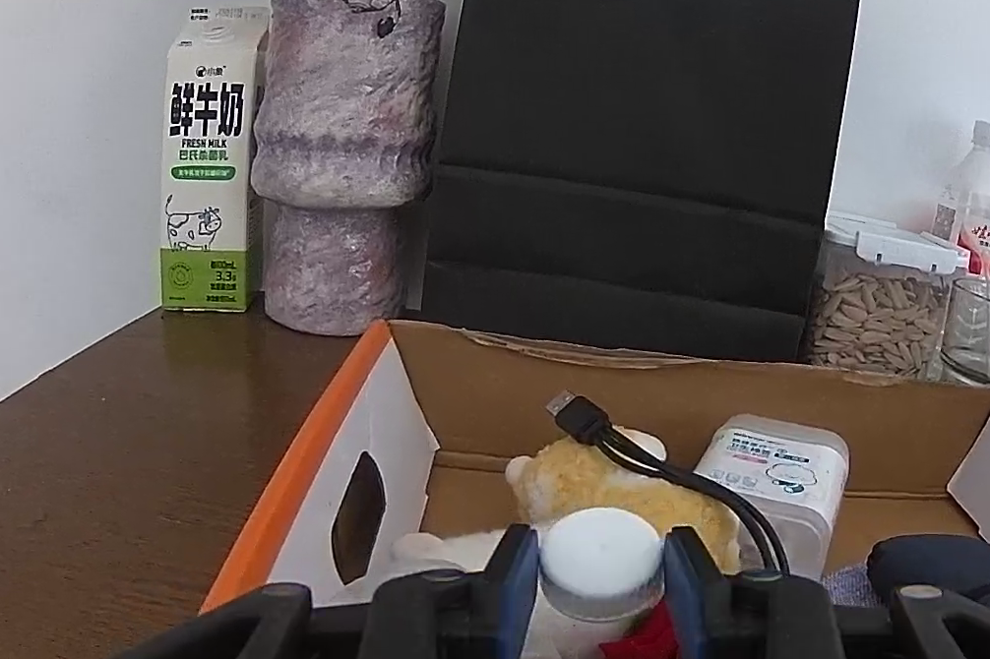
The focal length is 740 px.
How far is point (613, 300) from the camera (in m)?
0.48
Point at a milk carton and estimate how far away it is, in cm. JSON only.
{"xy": [217, 56], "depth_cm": 44.5}
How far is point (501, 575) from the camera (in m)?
0.11
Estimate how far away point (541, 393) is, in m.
0.34
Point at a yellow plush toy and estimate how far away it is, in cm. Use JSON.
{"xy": [568, 478], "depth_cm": 26.3}
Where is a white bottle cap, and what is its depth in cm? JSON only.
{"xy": [600, 567], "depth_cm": 13.3}
